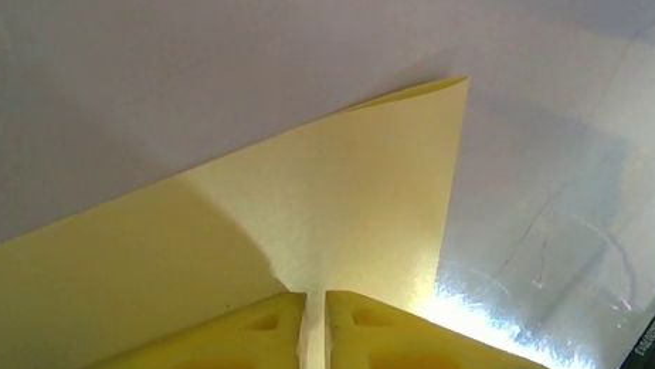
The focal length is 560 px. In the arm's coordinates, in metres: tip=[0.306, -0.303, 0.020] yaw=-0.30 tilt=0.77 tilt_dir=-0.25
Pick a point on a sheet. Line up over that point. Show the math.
Sheet: pixel (346, 183)
Where the gripper would land: (304, 312)
Gap right in the image ≈ 0.009 m
Gap up in the image ≈ 0.023 m
Image right, in the arm's axes = (cos(yaw), sin(yaw)) = (cos(-0.30), sin(-0.30)) = (0.955, -0.296)
Image up, in the arm's axes = (-sin(yaw), cos(yaw)) = (0.296, 0.955)
Move = gap right × image right + gap up × image up = 0.009 × (0.955, -0.296) + 0.023 × (0.296, 0.955) = (0.015, 0.019) m
New position = tip + move = (0.306, -0.303) + (0.015, 0.019) = (0.321, -0.284) m
Length of the move = √(0.015² + 0.019²) = 0.024 m
Already lined up (within 0.02 m)? 0.024 ≥ 0.02, so no
